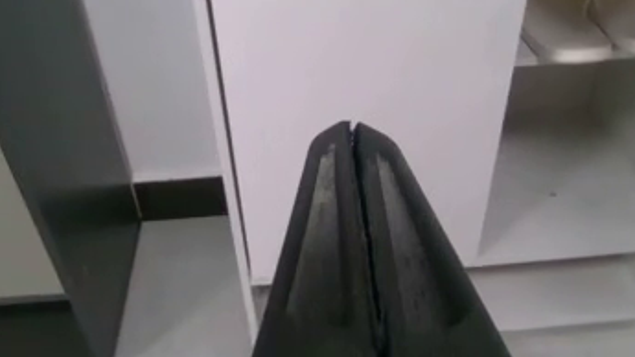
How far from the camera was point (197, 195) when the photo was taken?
102.6cm

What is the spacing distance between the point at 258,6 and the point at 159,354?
1.769 feet

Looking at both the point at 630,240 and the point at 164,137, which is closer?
the point at 630,240

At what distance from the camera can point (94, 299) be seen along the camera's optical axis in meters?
0.789

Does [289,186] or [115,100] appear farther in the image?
[115,100]

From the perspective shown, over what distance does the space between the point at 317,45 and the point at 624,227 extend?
18.89 inches

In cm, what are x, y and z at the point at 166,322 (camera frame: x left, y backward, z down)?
(22.1, -88.8, 20.9)

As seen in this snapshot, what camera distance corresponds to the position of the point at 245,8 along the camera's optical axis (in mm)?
511

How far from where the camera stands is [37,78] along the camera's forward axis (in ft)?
2.152

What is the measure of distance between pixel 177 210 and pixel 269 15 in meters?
0.591

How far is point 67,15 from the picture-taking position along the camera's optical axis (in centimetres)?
74.9

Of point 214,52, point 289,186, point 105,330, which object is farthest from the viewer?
point 105,330

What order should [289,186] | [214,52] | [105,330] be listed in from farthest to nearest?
[105,330] → [289,186] → [214,52]

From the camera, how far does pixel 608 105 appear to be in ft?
2.910

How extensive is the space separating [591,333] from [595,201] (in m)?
0.188

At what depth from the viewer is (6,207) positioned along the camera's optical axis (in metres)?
0.622

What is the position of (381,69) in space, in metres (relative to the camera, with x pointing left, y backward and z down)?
(-0.057, -0.559, -0.099)

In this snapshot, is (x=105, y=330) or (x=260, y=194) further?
(x=105, y=330)

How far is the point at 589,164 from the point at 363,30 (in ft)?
1.536

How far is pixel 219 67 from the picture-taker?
1.781 feet

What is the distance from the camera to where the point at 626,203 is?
797 millimetres

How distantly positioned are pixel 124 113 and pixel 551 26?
1.984 feet

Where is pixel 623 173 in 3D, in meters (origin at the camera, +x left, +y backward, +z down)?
(-0.406, -0.833, -0.006)
